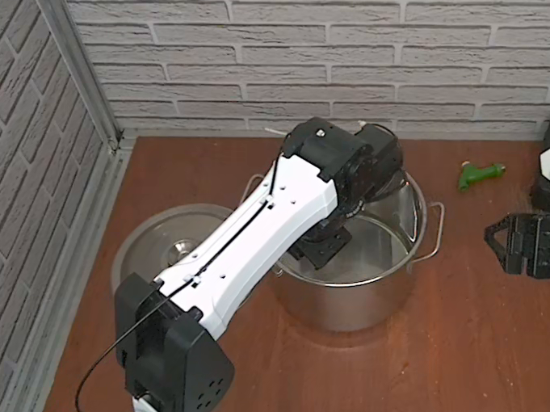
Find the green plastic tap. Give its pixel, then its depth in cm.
(469, 174), 115.5 cm
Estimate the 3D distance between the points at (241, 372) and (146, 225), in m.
0.351
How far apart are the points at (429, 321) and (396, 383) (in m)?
0.121
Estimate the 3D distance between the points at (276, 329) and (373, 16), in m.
0.569
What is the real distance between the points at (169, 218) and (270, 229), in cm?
62.1
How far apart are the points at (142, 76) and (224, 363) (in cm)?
81.3
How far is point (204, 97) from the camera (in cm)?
118.7
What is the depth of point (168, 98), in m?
1.202
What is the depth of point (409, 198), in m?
0.894
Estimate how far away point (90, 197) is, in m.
1.181
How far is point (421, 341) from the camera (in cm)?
95.1
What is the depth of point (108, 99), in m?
1.201
